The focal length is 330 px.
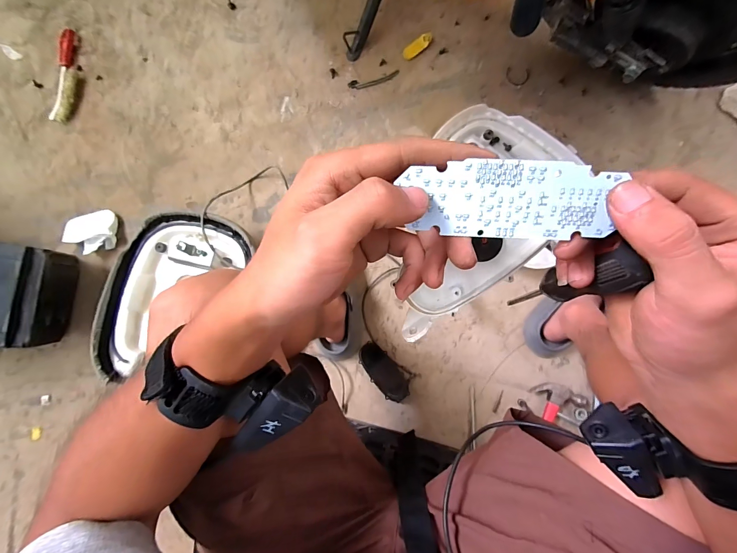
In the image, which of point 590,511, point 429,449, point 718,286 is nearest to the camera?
point 718,286

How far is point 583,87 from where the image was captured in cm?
72.1

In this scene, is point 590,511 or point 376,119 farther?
point 376,119

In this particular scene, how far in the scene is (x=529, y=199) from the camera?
15.8 cm

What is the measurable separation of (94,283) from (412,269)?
2.686ft

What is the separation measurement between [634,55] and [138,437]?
0.80m

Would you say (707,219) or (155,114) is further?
(155,114)

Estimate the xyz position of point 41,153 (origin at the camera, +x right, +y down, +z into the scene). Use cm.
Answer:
(-73.7, -27.7, 75.0)

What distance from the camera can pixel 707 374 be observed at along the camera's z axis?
6.30 inches

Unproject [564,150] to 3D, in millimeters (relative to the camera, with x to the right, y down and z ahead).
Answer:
(397, -256, 672)

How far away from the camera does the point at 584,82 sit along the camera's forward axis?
723 mm

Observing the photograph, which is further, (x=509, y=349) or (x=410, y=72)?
(x=410, y=72)

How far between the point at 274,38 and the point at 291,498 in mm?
898

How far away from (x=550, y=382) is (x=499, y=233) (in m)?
0.62

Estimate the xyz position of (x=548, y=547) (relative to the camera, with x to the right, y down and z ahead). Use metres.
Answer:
(0.159, 0.239, 0.293)

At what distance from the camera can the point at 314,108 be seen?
75.4 cm

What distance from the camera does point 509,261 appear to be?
0.22 meters

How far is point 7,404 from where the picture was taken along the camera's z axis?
0.66m

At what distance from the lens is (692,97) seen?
71.2 centimetres

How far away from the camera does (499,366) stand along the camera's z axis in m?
0.68

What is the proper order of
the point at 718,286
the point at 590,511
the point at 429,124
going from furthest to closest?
the point at 429,124
the point at 590,511
the point at 718,286

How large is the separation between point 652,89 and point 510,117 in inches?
12.61

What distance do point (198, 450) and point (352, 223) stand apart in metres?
0.21
